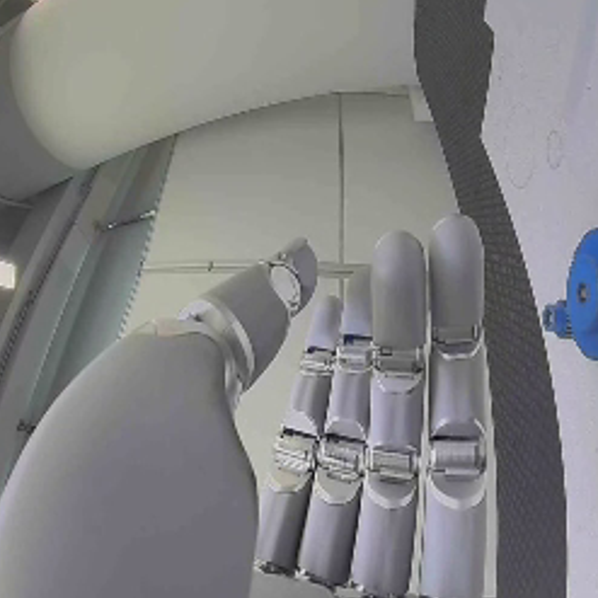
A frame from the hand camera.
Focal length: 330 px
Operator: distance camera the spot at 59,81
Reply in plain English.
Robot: Roughly 1.04 m from the viewpoint.
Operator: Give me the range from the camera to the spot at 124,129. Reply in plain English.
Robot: Roughly 1.32 m.
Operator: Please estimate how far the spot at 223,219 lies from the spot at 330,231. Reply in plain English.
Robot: About 0.45 m.
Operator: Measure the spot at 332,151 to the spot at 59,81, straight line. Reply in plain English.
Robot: Best guess: 1.19 m.
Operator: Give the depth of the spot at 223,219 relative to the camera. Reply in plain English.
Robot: Estimated at 1.38 m.
